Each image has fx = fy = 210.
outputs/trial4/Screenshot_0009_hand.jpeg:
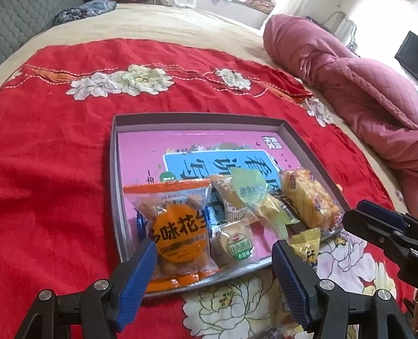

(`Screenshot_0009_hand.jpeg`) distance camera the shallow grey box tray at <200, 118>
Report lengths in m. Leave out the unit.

0.313

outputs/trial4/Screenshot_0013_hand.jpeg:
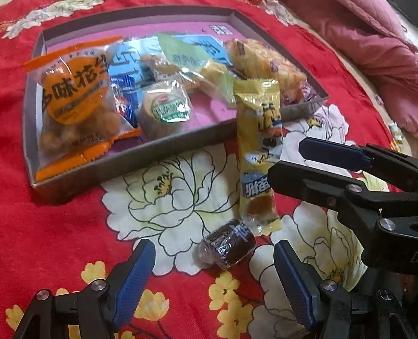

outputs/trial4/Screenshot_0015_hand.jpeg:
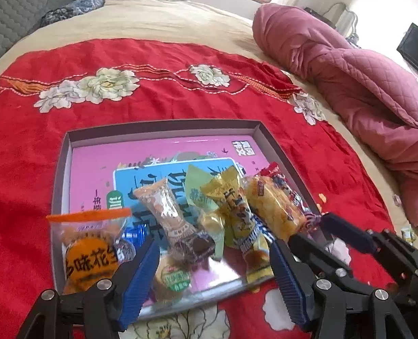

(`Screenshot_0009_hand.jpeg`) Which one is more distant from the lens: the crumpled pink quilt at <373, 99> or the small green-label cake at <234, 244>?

crumpled pink quilt

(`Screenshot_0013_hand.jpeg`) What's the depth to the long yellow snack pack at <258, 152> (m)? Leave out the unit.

0.140

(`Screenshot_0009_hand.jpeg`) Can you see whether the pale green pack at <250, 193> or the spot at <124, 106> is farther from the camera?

spot at <124, 106>

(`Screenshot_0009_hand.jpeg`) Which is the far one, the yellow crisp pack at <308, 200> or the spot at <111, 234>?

yellow crisp pack at <308, 200>

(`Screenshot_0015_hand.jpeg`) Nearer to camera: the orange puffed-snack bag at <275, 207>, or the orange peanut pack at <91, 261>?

orange peanut pack

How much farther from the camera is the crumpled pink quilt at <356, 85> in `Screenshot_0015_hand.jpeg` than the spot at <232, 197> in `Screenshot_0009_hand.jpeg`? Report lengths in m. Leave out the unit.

0.313

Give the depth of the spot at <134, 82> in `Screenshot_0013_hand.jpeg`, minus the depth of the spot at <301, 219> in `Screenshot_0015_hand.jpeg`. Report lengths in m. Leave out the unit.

-0.045

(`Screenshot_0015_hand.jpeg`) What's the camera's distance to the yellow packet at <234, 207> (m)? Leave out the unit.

0.193

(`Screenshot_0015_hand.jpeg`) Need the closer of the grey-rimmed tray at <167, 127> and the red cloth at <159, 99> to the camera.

grey-rimmed tray

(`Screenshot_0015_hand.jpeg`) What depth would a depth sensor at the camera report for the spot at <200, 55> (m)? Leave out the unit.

0.515

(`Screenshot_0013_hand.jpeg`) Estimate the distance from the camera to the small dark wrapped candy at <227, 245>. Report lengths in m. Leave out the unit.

0.121

